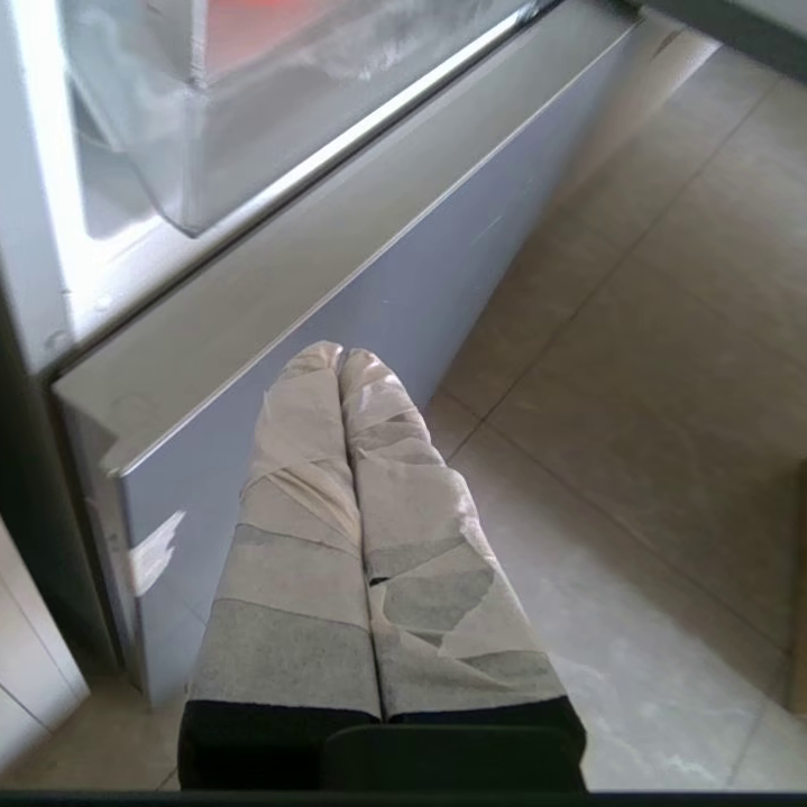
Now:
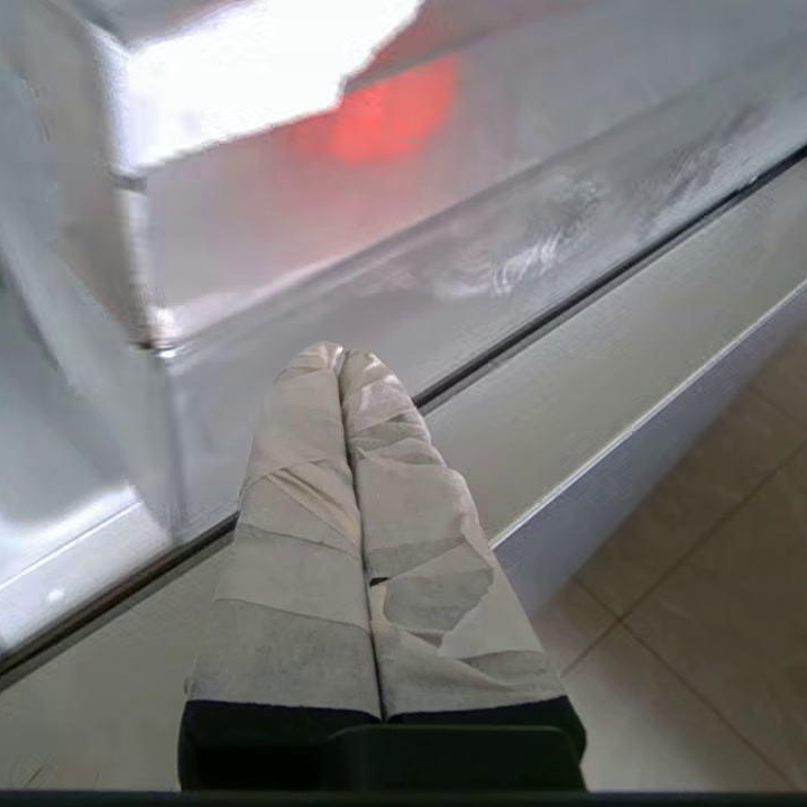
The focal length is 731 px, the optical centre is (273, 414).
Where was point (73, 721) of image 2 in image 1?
[163, 395]
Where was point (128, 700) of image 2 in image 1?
[196, 381]
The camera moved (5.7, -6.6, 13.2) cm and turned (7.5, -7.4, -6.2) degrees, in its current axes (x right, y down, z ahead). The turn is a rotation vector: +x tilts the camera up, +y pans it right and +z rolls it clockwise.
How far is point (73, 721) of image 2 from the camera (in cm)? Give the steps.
In image 1: (163, 395)
Lens distortion: small
With the camera's turn undone = (163, 395) rotated by (-7.5, 7.4, 6.2) degrees = (255, 484)
Shift in y = 484 − 721 = -237 px
Pixels from centre = 484 − 414 = 70 px
Depth = (focal length × move down − pixels from centre × move ahead) / shift = (731 × (-6.6) − 70 × 13.2) / (-237) = (-4824.6 − 924) / (-237) = -5748.6 / (-237) = 24.3 cm
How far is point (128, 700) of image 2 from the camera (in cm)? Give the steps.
In image 1: (196, 381)
Lens distortion: small
With the camera's turn undone = (196, 381) rotated by (-7.5, 7.4, 6.2) degrees = (289, 474)
Shift in y = 474 − 700 = -226 px
Pixels from centre = 474 − 414 = 60 px
Depth = (focal length × move down − pixels from centre × move ahead) / shift = (731 × (-6.6) − 60 × 13.2) / (-226) = (-4824.6 − 792) / (-226) = -5616.6 / (-226) = 24.9 cm
